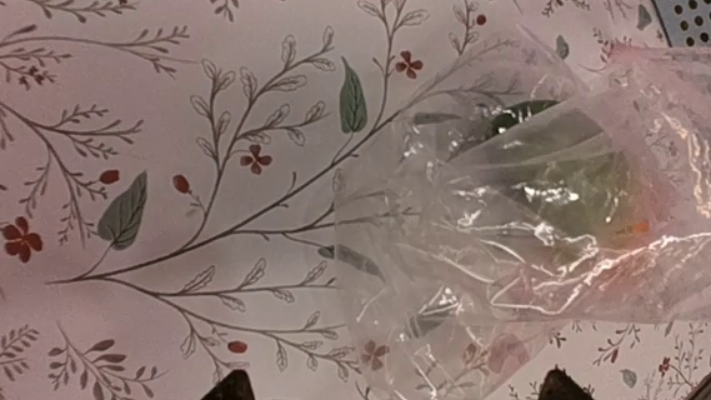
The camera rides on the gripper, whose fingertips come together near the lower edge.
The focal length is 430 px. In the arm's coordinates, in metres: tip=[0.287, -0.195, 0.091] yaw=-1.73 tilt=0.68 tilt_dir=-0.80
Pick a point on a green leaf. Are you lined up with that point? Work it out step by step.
Green leaf: pixel (120, 221)
Going straight down, the gripper lands at: (305, 316)
Gap right in the image ≈ -0.078 m
Gap up in the image ≈ 0.039 m
Image right, in the arm's axes = (cos(yaw), sin(yaw)) = (cos(-1.73), sin(-1.73)) = (-0.159, -0.987)
Image up, in the arm's axes = (-sin(yaw), cos(yaw)) = (0.987, -0.159)
Move = gap right × image right + gap up × image up = -0.078 × (-0.159, -0.987) + 0.039 × (0.987, -0.159) = (0.051, 0.071) m
Goal = tip + move = (0.287, -0.195) + (0.051, 0.071) = (0.338, -0.124) m
Length of the move = √(0.051² + 0.071²) = 0.087 m
Lined up (within 0.02 m)? 0.087 ≥ 0.02, so no
